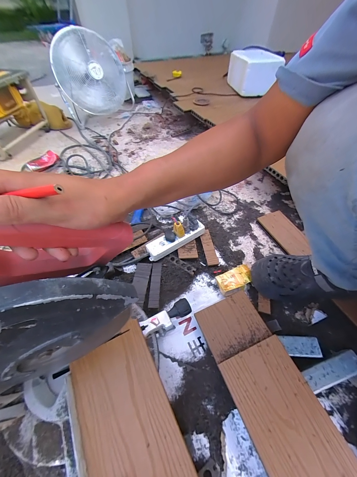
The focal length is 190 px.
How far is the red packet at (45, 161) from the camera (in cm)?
88.0
